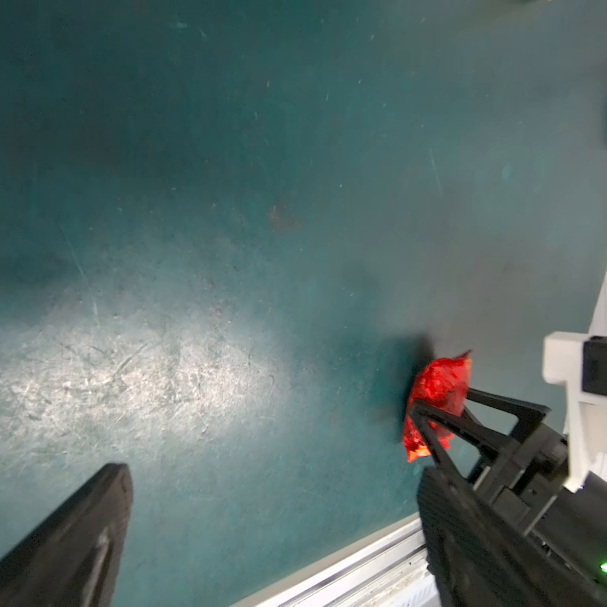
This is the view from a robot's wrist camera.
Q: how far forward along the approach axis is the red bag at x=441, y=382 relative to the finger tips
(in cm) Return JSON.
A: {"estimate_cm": 16.2}
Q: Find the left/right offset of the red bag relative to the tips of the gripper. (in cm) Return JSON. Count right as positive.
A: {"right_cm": 14.0}
